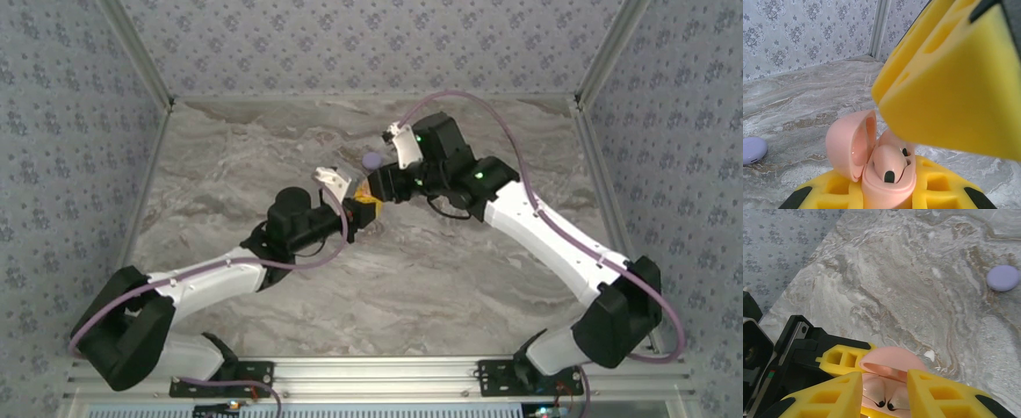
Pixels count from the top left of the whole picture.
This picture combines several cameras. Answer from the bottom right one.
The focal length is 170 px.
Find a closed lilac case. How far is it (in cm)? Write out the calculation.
Location: (1002, 278)
Edges: (1003, 264), (1003, 291)
Apparent size = 291 - 264 = 27 px
Real size ≈ 5.0 cm
Distance from the camera = focal length · real size / apparent size = 170 · 5.0 / 27 = 31.5 cm
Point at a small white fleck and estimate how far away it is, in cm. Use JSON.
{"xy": [929, 354], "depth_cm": 32.2}
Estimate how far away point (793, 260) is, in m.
0.62
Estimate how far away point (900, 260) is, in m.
0.43
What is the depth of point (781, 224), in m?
0.54
